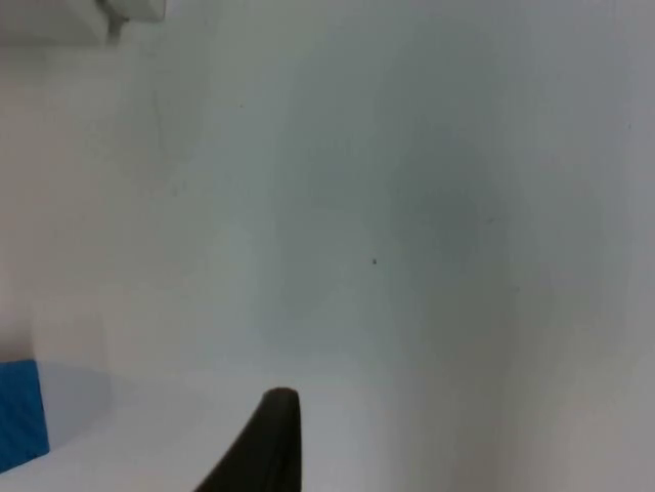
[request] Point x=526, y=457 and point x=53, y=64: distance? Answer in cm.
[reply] ~33.0cm
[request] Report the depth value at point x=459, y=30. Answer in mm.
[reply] ~338mm
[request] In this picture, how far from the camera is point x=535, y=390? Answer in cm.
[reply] ~31.5cm
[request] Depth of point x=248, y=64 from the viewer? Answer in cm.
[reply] ~34.5cm
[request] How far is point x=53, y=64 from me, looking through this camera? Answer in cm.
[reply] ~35.4cm
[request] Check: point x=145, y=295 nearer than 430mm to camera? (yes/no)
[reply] yes
